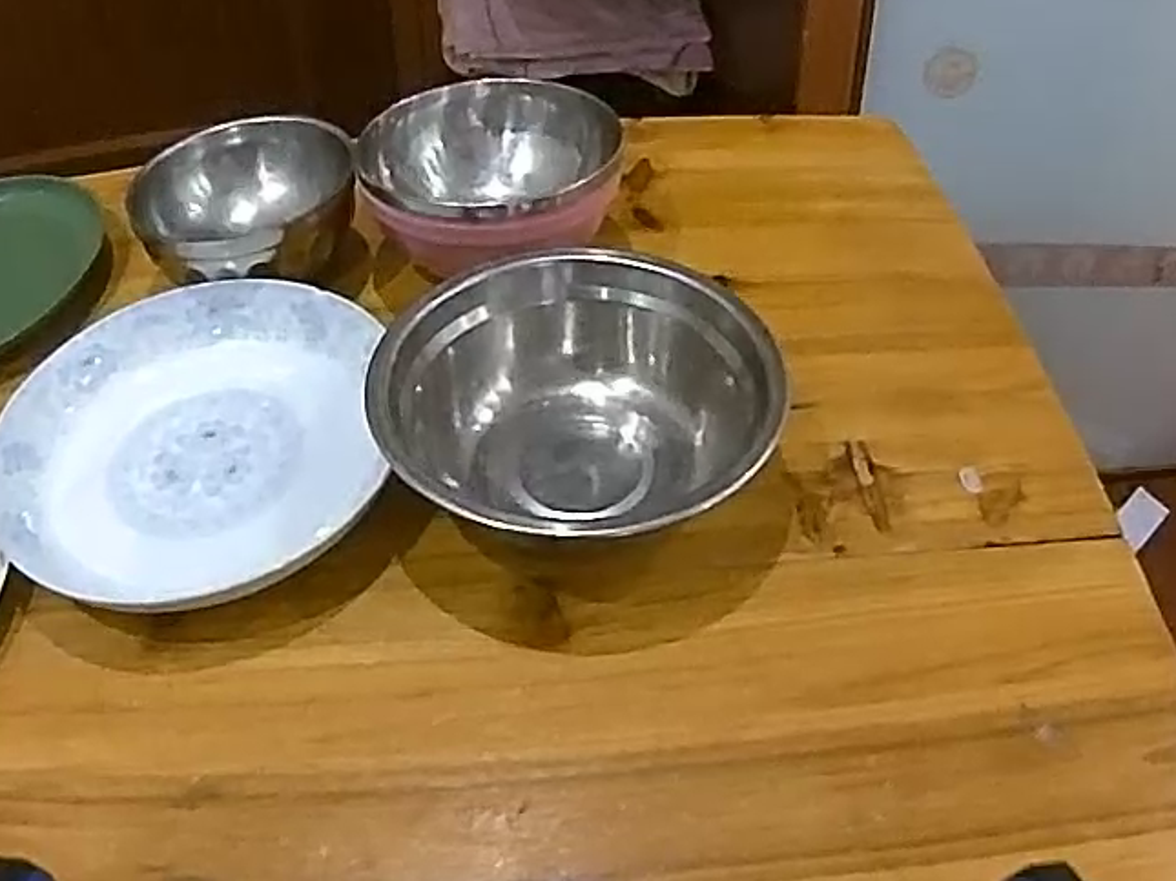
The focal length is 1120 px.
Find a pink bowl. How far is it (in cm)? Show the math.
Location: (487, 243)
Edges: (384, 233), (604, 218)
Size in the image = sqrt((604 - 384)**2 + (233 - 218)**2) = 221 px
True size ~ 9.5 cm
Distance = focal length * true size / size in the image = 1120 * 9.5 / 221 = 48.1 cm
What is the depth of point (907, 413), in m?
0.449
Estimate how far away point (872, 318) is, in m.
0.489
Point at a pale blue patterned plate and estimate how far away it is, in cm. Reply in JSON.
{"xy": [188, 445], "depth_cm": 44.6}
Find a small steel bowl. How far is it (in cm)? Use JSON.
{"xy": [243, 199], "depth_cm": 51.3}
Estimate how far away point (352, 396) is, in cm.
45.1
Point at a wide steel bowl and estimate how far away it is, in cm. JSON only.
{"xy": [575, 391], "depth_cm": 45.0}
